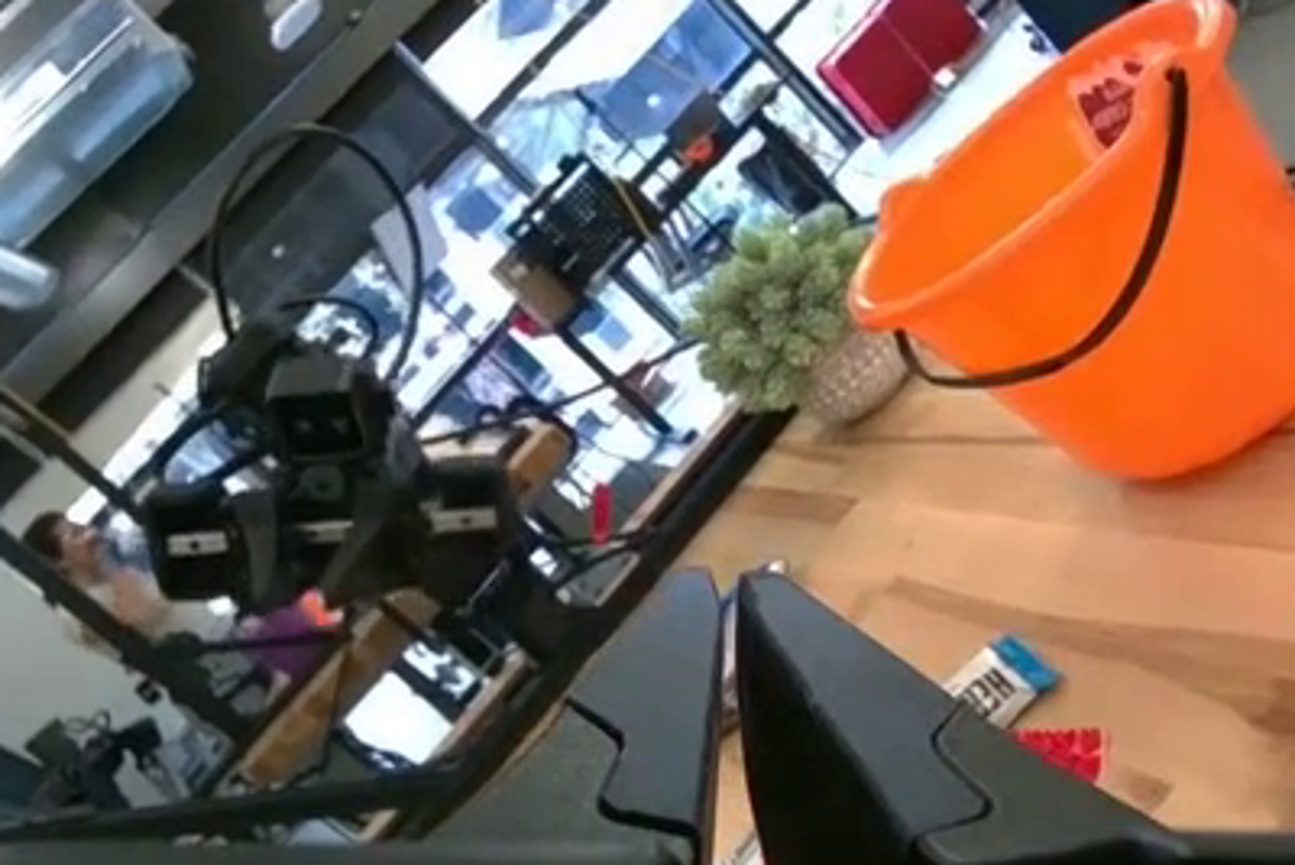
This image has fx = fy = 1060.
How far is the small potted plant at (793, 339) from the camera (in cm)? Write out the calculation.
Real size ≈ 12.7 cm
Edges: (764, 224), (812, 413)
Size in the image = √((812 - 764)² + (413 - 224)²) = 195 px
Distance = focal length × real size / size in the image = 1060 × 12.7 / 195 = 69.0 cm
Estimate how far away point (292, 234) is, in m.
4.768
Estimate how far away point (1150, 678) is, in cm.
34.8
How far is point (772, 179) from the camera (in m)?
4.779
